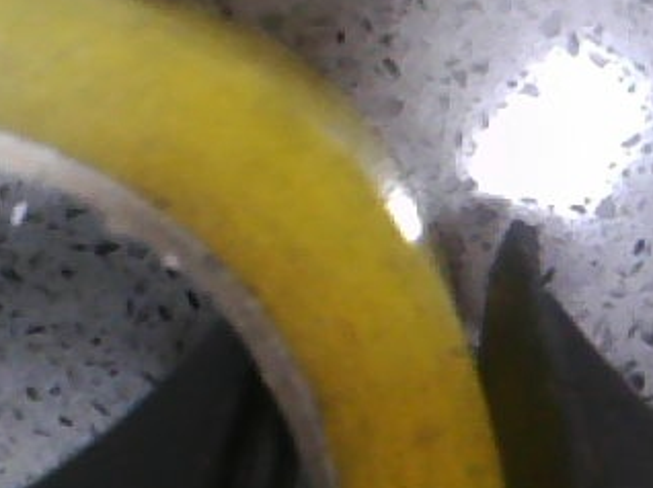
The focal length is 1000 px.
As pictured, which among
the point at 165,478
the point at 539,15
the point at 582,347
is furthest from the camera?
the point at 539,15

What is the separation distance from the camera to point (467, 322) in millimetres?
136

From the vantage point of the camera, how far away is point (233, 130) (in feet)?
0.280

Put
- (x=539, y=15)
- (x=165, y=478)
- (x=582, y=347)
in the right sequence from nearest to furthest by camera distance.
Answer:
(x=165, y=478), (x=582, y=347), (x=539, y=15)

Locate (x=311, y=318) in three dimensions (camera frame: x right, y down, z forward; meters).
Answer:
(-0.001, 0.006, 0.088)

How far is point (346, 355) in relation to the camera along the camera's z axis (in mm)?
89

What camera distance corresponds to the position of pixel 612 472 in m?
0.077

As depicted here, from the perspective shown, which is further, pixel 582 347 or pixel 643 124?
pixel 643 124

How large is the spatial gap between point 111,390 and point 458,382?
6.5 centimetres

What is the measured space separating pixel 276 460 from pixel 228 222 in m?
0.024

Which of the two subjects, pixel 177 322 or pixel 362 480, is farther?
pixel 177 322

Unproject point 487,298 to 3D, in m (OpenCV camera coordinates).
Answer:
(0.020, 0.007, 0.127)

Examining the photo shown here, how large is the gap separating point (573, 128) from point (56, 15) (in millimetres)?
72

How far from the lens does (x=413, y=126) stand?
133 millimetres

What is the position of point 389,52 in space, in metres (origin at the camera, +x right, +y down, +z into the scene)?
(0.008, -0.025, 0.131)

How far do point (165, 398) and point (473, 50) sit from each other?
65 mm

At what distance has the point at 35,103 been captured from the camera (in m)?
0.085

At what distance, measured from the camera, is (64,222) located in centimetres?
13.8

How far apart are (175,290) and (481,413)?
2.28 inches

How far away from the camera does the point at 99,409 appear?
14.2 cm

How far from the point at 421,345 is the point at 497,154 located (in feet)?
0.160

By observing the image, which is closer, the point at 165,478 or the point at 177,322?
the point at 165,478

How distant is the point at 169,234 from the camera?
8.7cm
